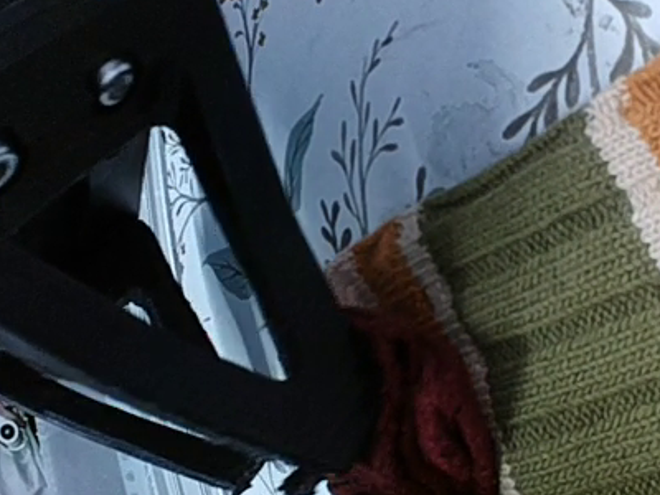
Between point x=164, y=91 and point x=149, y=291, which is at greater depth? Point x=149, y=291
What is the true 3D distance from point x=164, y=91 to point x=622, y=58, in mm? 69 millimetres
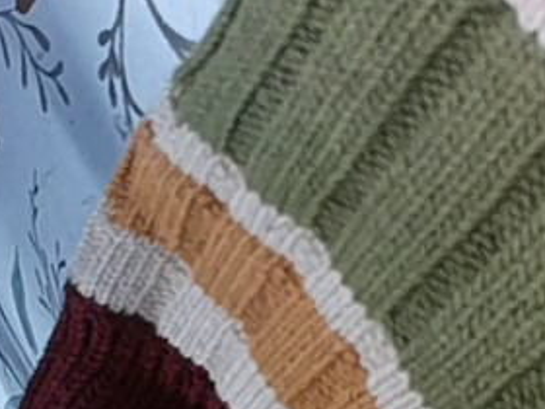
Between point x=63, y=96 and point x=357, y=150, which is at greater depth? Point x=63, y=96
What is the true 3D distance from point x=106, y=133 to point x=63, y=96, in mm? 18 millimetres
